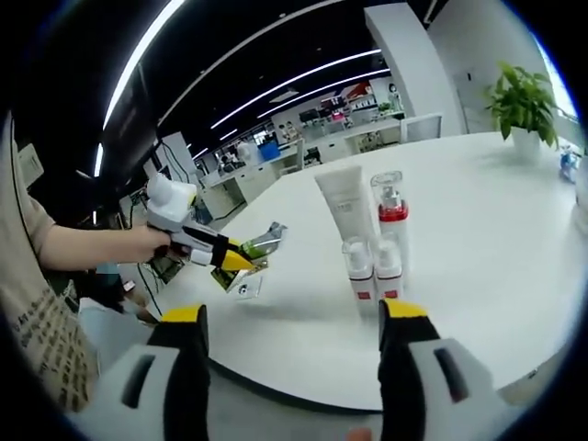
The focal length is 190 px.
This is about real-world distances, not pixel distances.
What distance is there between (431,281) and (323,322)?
175mm

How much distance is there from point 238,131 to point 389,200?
5976mm

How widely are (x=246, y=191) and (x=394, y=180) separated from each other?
3126mm

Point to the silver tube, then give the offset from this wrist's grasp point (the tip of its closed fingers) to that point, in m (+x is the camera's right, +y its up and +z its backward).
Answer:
(265, 242), offset (-0.055, 0.020, -0.176)

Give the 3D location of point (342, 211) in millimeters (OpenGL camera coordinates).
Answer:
(63, 10, -238)

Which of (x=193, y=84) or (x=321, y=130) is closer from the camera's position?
(x=193, y=84)

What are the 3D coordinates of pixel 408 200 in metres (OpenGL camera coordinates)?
(0.304, 0.050, -0.441)

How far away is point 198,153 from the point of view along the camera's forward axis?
16.521ft

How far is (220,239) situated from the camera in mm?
314

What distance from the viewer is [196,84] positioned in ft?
8.454

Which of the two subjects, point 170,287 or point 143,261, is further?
point 170,287

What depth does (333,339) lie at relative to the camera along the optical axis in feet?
0.731

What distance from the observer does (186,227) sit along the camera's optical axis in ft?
0.933

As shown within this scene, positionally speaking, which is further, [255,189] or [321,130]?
[321,130]

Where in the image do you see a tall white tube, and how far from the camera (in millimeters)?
(344,204), 233 millimeters

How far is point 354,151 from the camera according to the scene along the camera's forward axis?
8.586 feet

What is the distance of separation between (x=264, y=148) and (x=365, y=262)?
10.333ft

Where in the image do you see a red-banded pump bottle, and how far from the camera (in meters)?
[390, 216], 0.204 meters

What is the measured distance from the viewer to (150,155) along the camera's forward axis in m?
0.529

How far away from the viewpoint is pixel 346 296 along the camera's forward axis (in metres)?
0.283
